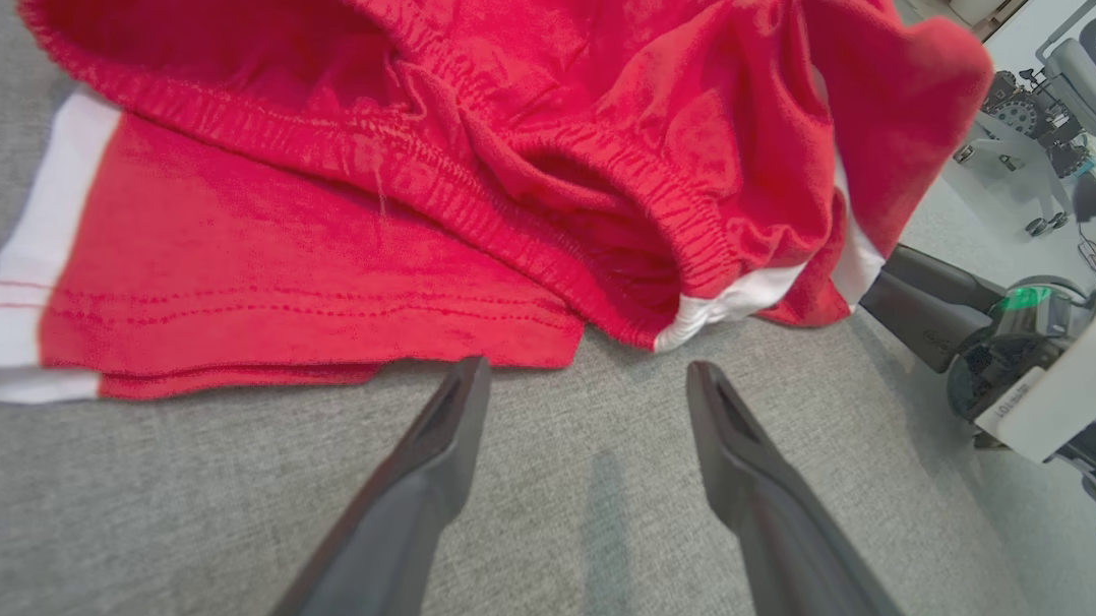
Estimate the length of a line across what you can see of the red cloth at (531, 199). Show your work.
Real size ~ 22.5 cm
Opposite edges: (40, 199), (919, 199)
Apparent size = 919 - 40 = 879 px
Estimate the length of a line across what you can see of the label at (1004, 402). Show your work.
Real size ~ 2.5 cm
Opposite edges: (985, 430), (1028, 371)
Apparent size = sqrt((1028 - 985)**2 + (430 - 371)**2) = 73 px
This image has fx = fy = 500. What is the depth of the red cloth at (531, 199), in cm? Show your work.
Depth = focal length * real size / apparent size = 500 * 22.5 / 879 = 12.8 cm
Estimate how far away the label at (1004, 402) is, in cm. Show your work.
Depth = focal length * real size / apparent size = 500 * 2.5 / 73 = 17.1 cm
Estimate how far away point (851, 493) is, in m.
0.168
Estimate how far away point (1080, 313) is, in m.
0.159
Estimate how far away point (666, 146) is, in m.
0.129
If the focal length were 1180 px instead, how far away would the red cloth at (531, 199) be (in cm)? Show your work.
Depth = focal length * real size / apparent size = 1180 * 22.5 / 879 = 30.2 cm
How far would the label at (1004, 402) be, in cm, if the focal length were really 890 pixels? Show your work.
Depth = focal length * real size / apparent size = 890 * 2.5 / 73 = 30.5 cm
